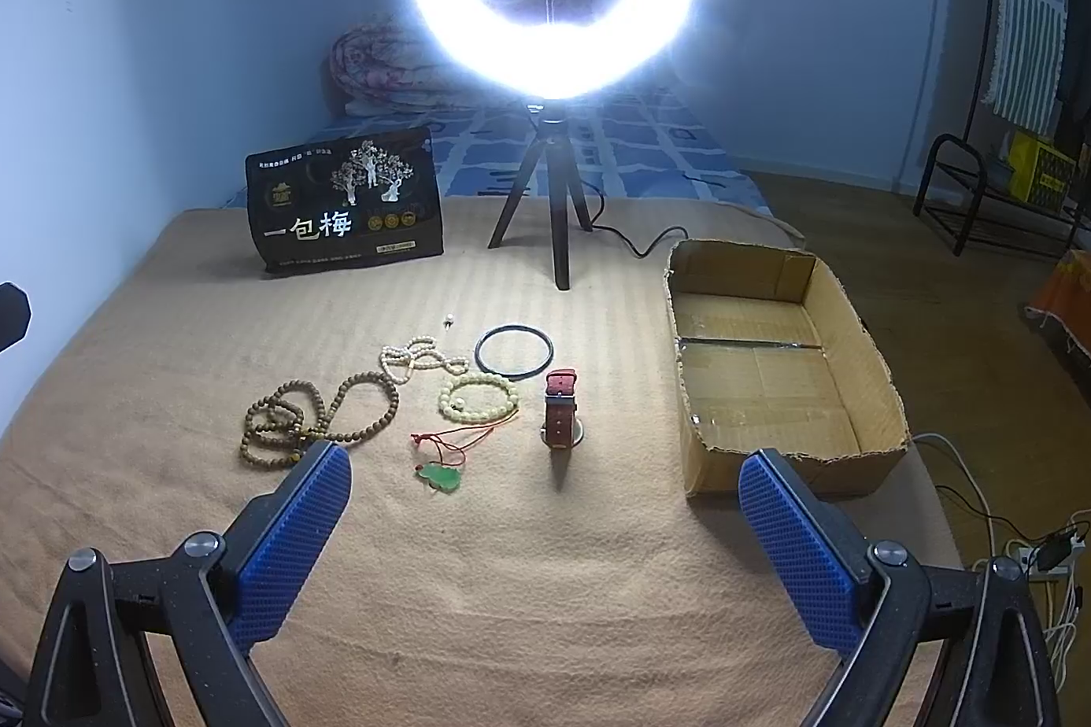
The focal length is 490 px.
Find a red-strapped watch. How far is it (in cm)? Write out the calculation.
Location: (560, 432)
Opposite edges: (561, 369), (561, 448)
Size in pixels = 448 − 369 = 79 px
Physical size ≈ 5.7 cm
Distance from the camera = focal length × physical size ÷ size in pixels = 490 × 5.7 ÷ 79 = 35.4 cm
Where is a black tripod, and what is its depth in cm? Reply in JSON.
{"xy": [552, 144], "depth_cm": 49.3}
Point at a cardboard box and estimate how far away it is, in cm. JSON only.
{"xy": [779, 364], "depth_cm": 40.7}
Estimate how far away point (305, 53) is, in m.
1.01
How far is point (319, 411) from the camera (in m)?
0.37
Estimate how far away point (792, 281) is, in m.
0.47
